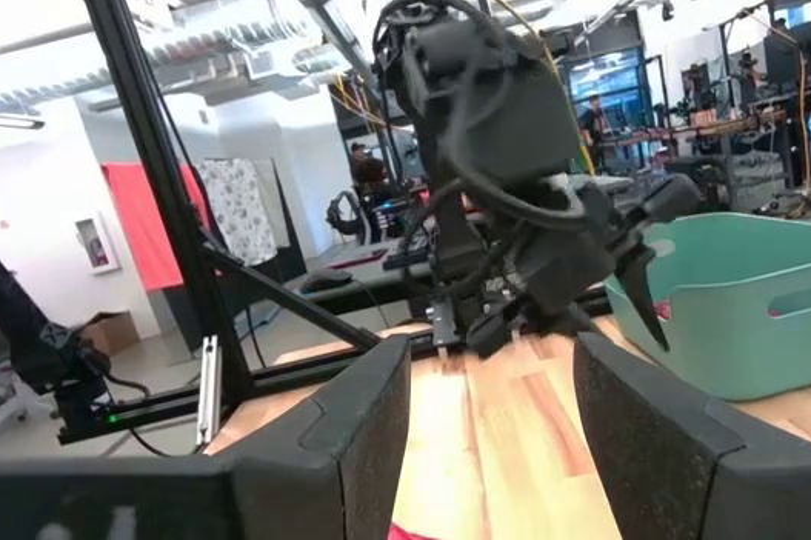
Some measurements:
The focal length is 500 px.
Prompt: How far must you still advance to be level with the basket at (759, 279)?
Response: 27 centimeters ahead.

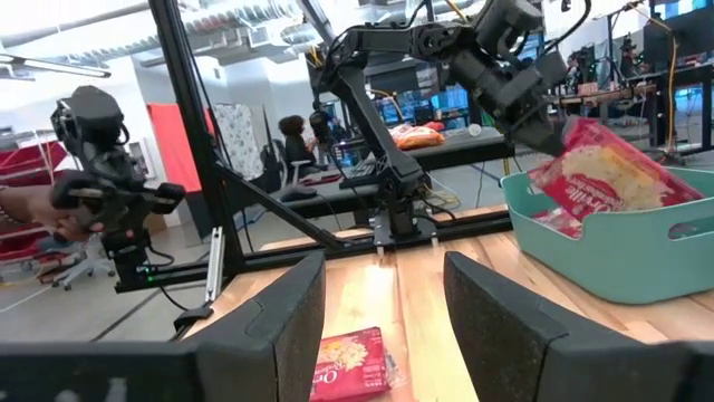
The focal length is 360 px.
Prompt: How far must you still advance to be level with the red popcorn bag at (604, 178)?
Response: 32 centimeters ahead.

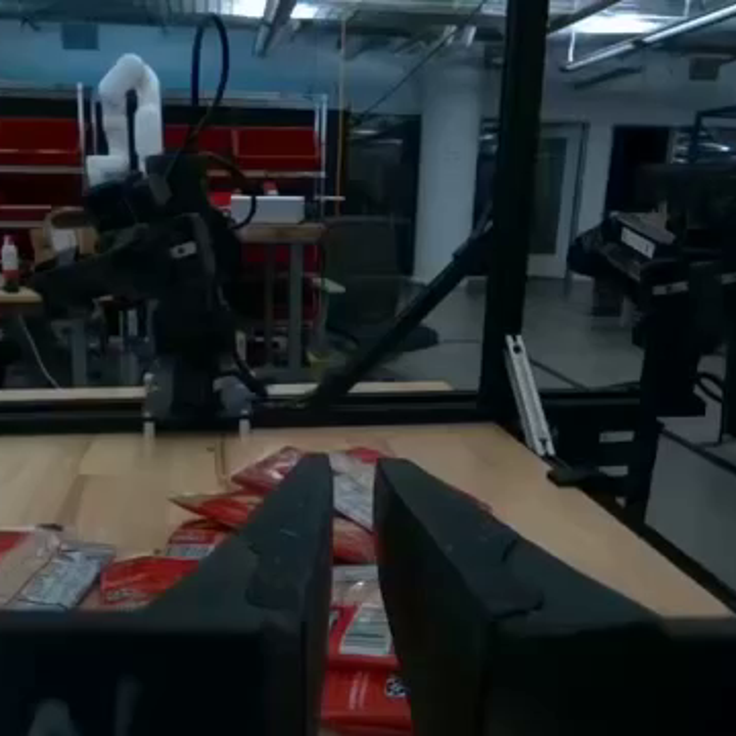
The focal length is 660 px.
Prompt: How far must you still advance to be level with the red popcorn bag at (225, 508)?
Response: 34 centimeters ahead.

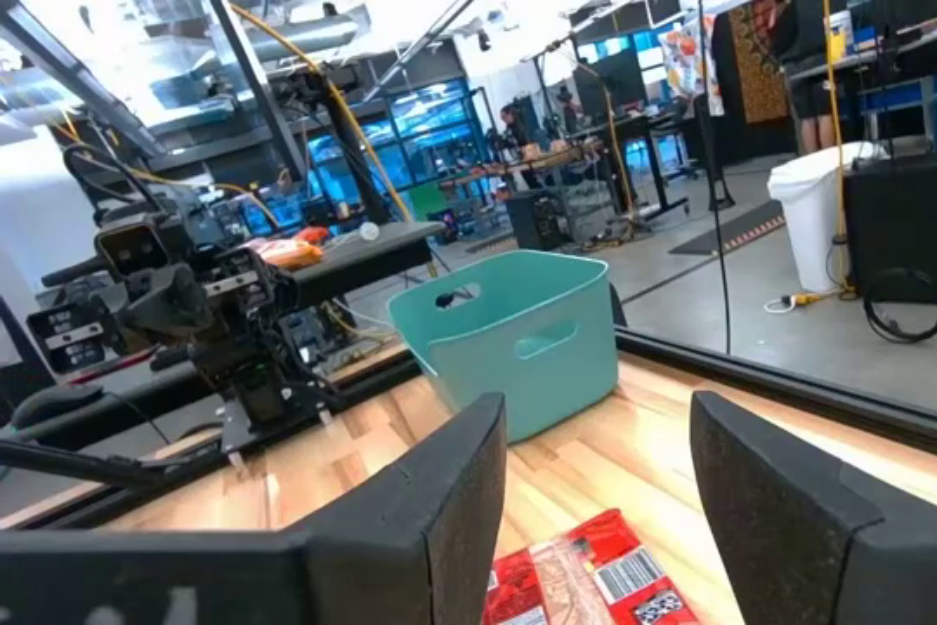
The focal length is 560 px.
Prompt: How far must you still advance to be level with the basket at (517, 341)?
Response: 34 centimeters ahead.

